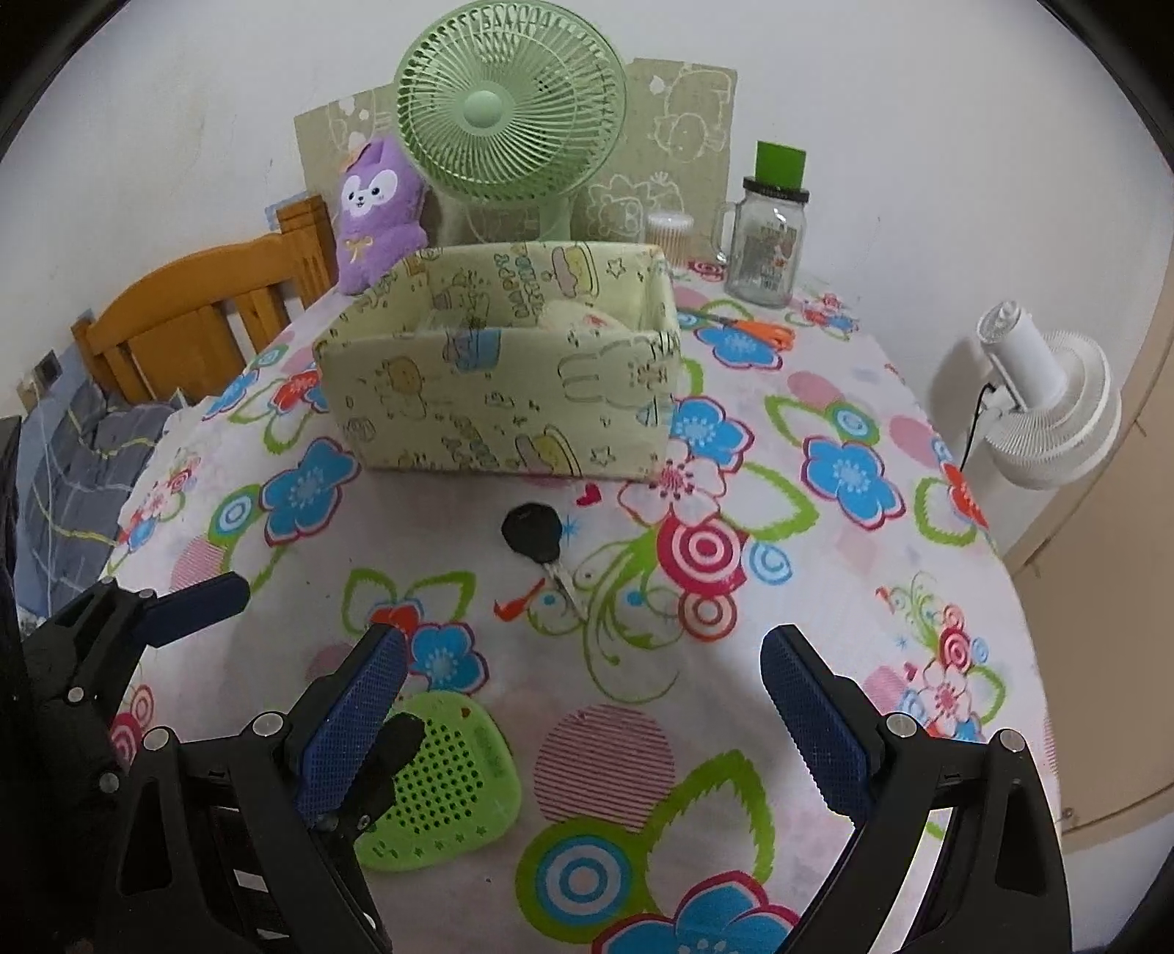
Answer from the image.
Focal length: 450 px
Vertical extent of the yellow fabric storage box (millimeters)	99
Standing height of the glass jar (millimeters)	129
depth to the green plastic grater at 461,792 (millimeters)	148
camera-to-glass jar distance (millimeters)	396
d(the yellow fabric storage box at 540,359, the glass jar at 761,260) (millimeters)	339
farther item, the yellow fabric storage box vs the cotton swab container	cotton swab container
